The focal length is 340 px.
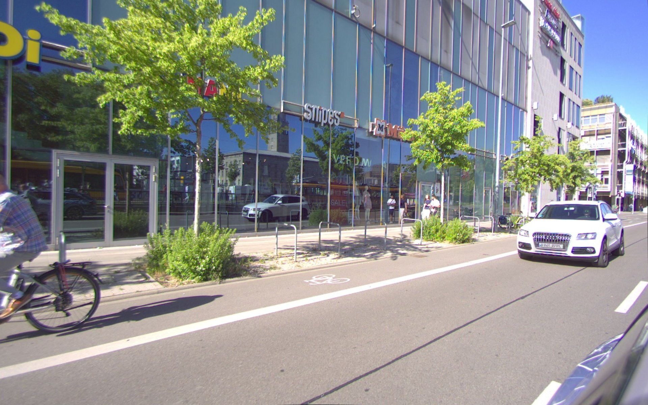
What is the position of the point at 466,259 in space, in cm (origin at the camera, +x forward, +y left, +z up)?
(893, -391, -156)

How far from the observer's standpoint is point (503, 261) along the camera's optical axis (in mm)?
8706

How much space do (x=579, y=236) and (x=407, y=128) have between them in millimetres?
7561

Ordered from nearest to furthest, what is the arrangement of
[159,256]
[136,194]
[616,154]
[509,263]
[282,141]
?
[159,256]
[509,263]
[136,194]
[282,141]
[616,154]

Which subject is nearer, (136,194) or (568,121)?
(136,194)

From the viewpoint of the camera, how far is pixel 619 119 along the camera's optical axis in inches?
2598

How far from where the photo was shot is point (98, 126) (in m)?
8.87

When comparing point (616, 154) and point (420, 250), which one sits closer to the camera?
point (420, 250)

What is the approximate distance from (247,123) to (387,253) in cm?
531

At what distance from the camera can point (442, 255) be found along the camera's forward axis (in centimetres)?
965

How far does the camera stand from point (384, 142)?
1646 cm

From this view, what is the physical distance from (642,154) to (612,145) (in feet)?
56.0

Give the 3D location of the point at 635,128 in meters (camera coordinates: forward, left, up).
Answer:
(66.60, -62.72, 13.51)

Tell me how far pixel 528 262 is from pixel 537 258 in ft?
2.53

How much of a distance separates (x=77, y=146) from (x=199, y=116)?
4.11m

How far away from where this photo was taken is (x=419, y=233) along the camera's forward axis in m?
13.6

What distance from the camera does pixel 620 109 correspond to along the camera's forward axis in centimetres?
6612

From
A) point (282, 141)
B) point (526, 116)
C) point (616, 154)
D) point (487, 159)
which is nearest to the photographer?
point (282, 141)

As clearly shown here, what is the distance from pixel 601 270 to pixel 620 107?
3199 inches

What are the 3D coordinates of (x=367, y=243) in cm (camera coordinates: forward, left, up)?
(1109, -157, -143)

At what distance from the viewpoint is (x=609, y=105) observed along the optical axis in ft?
220

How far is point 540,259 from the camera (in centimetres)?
907

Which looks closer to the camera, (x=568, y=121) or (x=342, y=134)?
(x=342, y=134)
